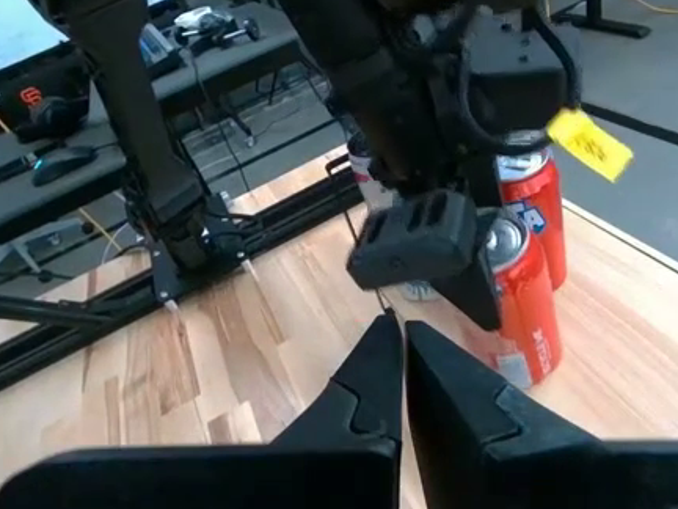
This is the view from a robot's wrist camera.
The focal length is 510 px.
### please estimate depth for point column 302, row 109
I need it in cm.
337.9cm.

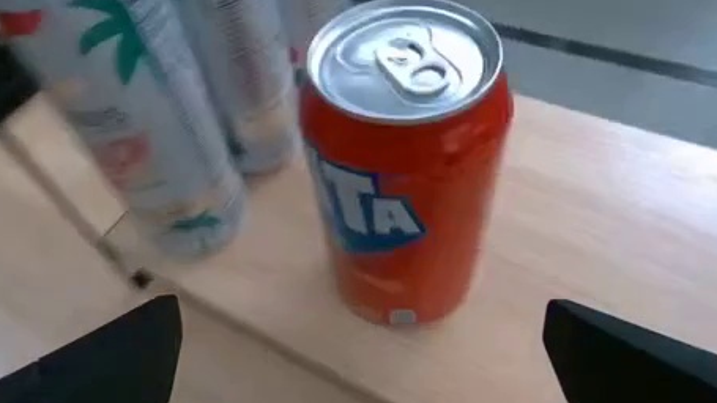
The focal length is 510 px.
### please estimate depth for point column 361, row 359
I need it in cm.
21.9cm.

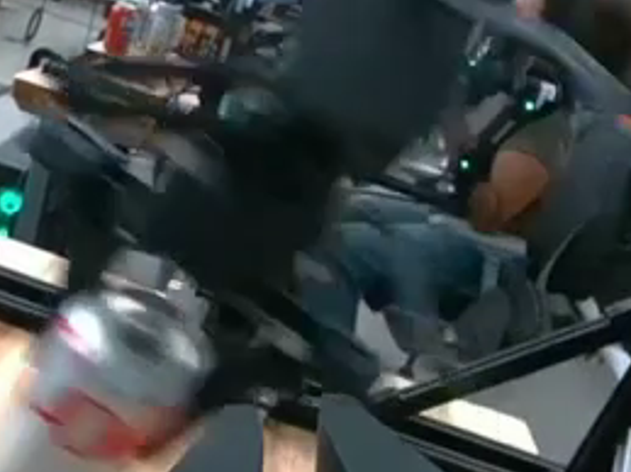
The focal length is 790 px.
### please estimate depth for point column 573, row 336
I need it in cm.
71.4cm.

